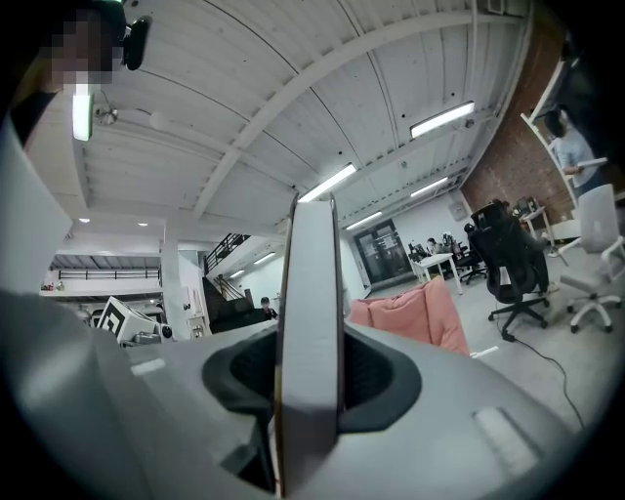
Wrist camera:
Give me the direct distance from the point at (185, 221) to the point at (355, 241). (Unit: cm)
About 529.0 cm apart.

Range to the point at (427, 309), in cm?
Estimated at 69.9 cm.

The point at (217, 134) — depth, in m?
Looks like 1.299 m.

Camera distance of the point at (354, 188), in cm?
Roughly 342.3 cm from the viewpoint.

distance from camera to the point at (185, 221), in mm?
2144 mm or so.

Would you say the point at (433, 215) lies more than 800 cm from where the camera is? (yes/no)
no

